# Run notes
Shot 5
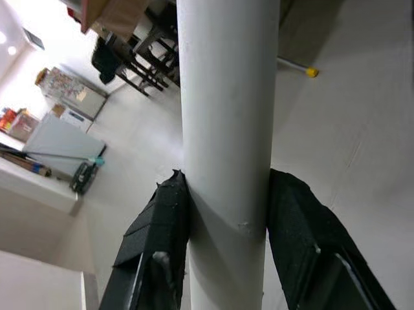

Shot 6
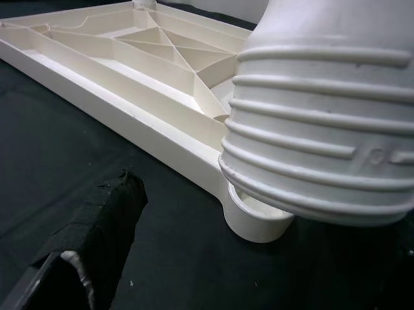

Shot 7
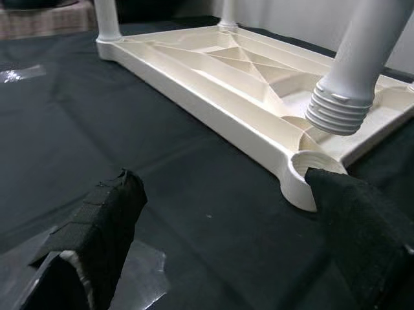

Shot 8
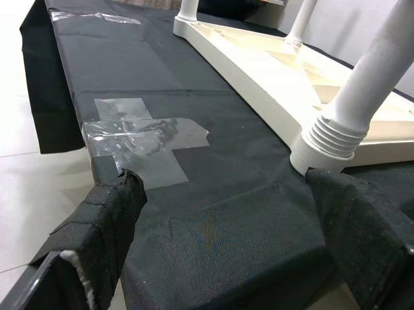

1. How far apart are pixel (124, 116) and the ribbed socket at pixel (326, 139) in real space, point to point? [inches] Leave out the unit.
8.2
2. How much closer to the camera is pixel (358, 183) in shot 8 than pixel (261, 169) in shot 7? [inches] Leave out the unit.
7.7
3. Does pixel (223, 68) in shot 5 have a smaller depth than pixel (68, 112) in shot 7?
yep
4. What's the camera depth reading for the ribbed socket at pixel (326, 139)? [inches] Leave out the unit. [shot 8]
10.0
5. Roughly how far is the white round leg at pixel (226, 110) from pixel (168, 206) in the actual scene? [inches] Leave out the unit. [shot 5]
1.2
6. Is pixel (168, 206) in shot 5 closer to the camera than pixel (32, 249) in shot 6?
yep
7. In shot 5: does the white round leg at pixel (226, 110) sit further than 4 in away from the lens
nope
